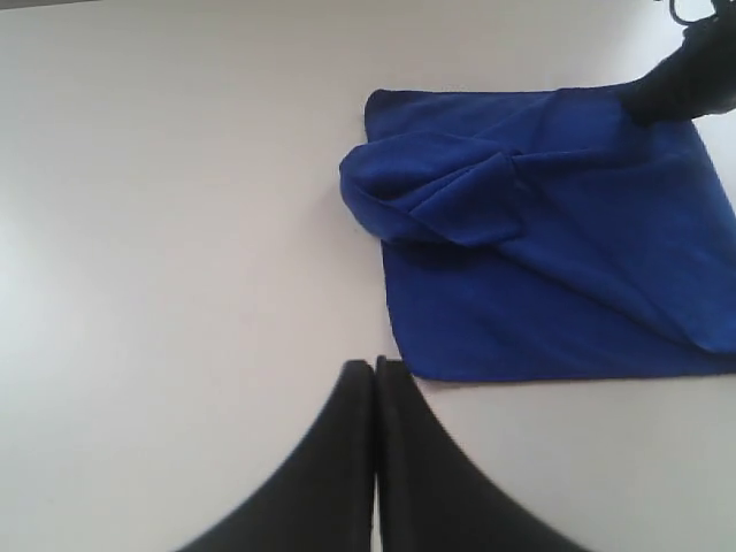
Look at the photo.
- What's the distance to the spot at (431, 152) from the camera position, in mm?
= 464
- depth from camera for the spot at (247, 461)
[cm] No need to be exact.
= 35
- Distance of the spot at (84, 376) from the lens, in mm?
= 379
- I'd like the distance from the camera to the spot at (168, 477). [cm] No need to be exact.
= 34
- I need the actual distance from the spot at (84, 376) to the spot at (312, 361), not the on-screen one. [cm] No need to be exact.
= 15
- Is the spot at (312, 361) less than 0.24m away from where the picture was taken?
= No.
